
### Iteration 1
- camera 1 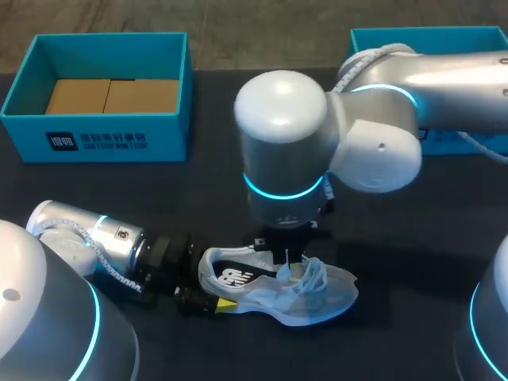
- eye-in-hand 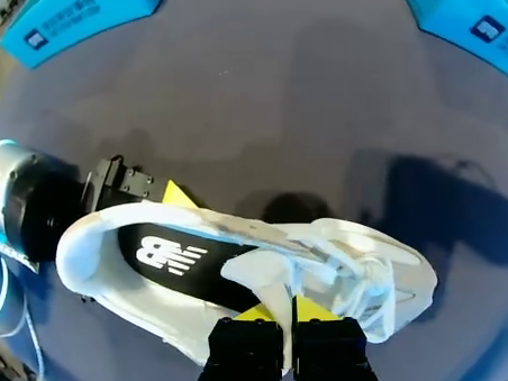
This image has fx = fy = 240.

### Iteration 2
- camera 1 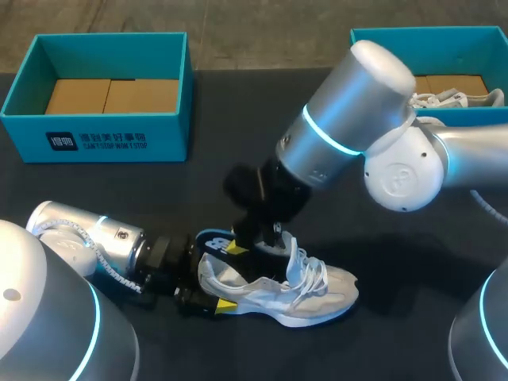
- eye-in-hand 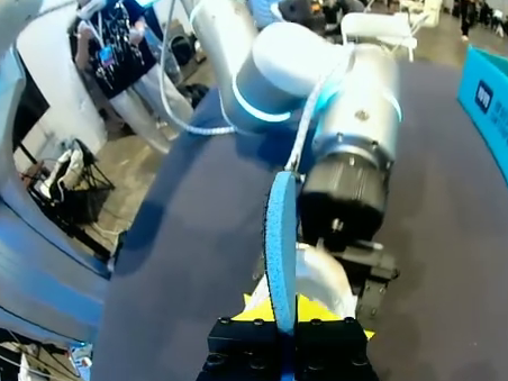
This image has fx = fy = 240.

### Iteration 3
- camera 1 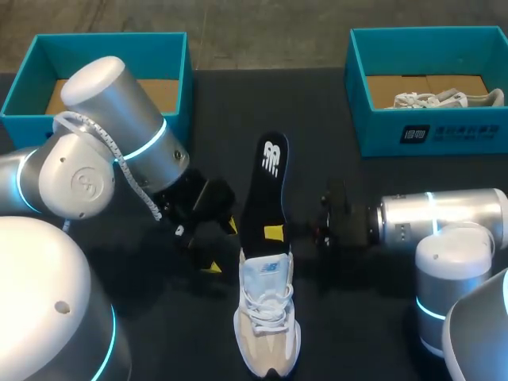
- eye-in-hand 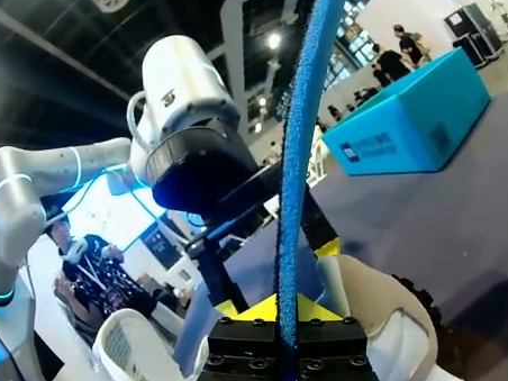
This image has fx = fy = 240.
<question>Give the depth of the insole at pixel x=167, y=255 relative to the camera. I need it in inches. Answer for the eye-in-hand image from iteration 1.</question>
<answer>7</answer>
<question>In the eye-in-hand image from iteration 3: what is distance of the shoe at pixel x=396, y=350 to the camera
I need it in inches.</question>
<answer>3</answer>
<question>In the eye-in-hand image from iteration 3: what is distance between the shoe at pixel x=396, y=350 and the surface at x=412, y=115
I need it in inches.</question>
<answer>13</answer>
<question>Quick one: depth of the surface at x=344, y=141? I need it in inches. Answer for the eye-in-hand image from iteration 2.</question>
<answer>8</answer>
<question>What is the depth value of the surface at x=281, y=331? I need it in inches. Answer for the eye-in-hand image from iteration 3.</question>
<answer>3</answer>
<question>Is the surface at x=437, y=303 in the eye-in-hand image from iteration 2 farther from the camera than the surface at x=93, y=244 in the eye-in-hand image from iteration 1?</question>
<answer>yep</answer>
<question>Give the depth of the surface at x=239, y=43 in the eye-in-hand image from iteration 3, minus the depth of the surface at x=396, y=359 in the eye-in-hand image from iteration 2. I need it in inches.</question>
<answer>221</answer>
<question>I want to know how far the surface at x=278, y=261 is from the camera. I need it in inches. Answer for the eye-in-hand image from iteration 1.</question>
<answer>5</answer>
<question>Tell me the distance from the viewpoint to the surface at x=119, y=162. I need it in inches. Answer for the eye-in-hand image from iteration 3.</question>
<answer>23</answer>
